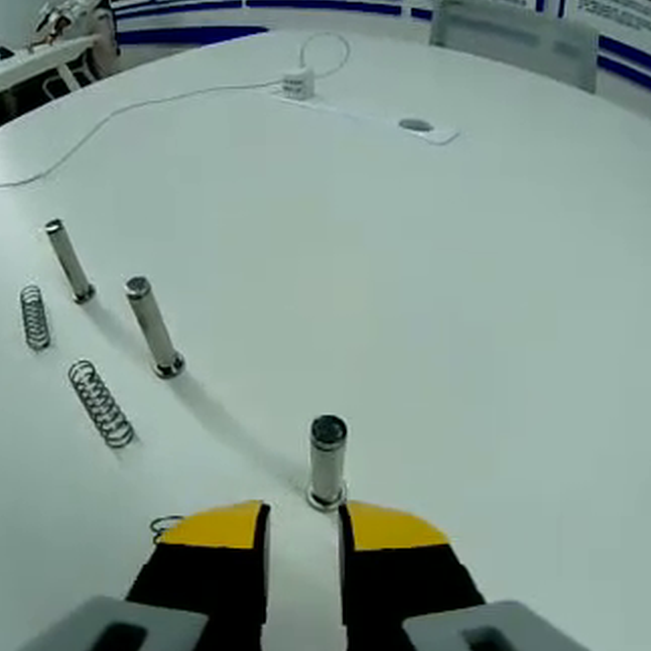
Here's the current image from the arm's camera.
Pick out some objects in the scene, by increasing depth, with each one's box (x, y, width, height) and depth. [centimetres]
metal pin: [306, 415, 41, 97]; 14.7 cm
metal coil spring: [69, 361, 66, 88]; 20.1 cm
metal pin: [125, 276, 60, 103]; 20.7 cm
metal pin: [44, 220, 51, 82]; 21.4 cm
metal coil spring: [20, 284, 30, 67]; 22.8 cm
white plug adapter: [282, 67, 32, 34]; 49.2 cm

